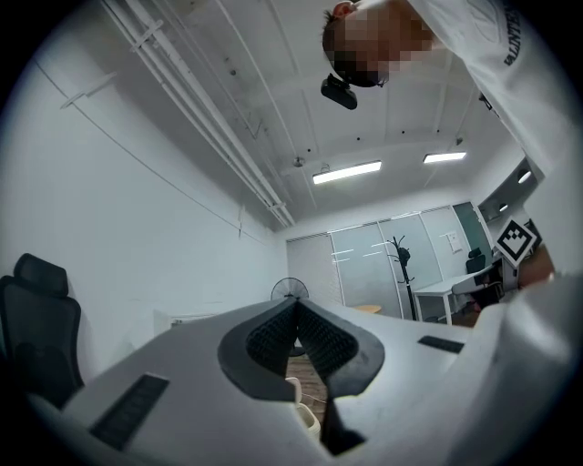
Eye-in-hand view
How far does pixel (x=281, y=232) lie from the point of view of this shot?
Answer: 3.35m
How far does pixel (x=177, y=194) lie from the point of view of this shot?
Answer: 1.13m
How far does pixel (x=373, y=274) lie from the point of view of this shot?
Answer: 2.44m
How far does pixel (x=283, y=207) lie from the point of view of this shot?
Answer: 2.66m
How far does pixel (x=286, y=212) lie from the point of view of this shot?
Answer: 2.79m
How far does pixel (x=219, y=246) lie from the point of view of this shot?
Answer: 1.61m
